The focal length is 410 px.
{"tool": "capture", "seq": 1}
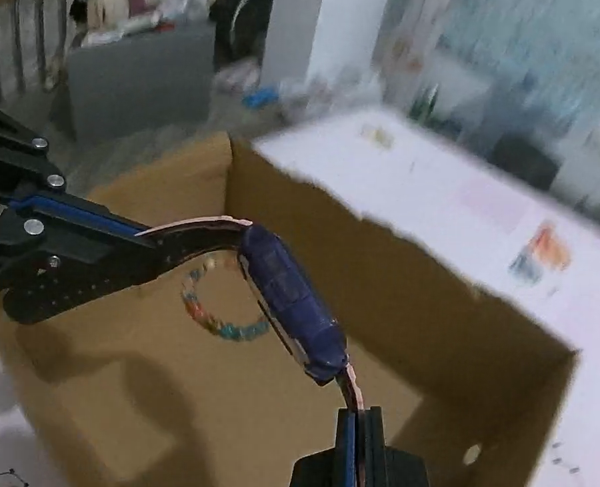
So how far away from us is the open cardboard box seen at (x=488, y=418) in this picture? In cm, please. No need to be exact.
25
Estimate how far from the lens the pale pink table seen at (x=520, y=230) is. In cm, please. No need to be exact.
47
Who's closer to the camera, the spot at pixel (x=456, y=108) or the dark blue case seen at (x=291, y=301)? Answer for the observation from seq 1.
dark blue case seen at (x=291, y=301)
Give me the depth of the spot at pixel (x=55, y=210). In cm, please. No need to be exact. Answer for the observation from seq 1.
11
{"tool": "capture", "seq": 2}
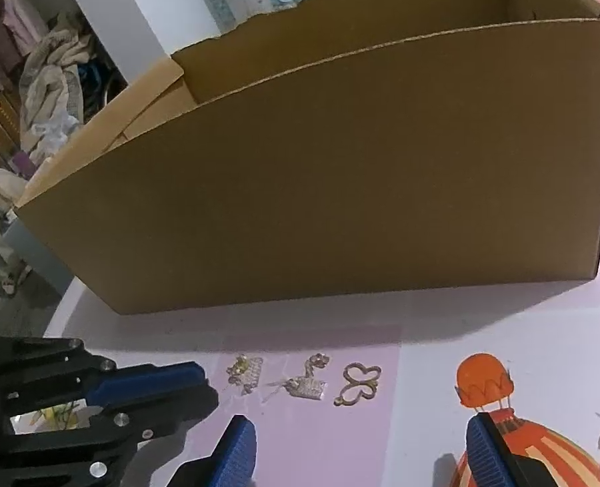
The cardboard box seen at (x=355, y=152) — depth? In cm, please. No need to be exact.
13
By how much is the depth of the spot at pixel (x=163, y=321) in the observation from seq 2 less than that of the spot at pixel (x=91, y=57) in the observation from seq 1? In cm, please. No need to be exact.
93
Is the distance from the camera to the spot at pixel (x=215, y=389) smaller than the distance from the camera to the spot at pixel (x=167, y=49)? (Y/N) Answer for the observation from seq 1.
Y
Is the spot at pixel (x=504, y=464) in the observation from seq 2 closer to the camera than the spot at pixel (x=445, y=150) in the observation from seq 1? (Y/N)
Y
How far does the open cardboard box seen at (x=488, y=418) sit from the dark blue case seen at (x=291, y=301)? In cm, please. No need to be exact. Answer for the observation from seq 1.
22
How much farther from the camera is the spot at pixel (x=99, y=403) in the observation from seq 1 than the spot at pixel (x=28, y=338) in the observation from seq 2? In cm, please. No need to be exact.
7
